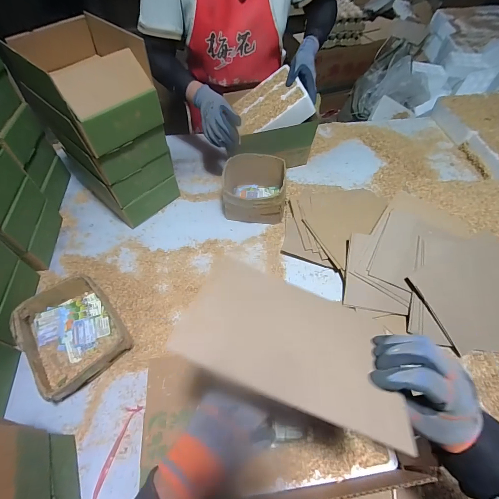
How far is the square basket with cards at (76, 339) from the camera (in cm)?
66.6
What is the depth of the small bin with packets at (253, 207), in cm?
87.8
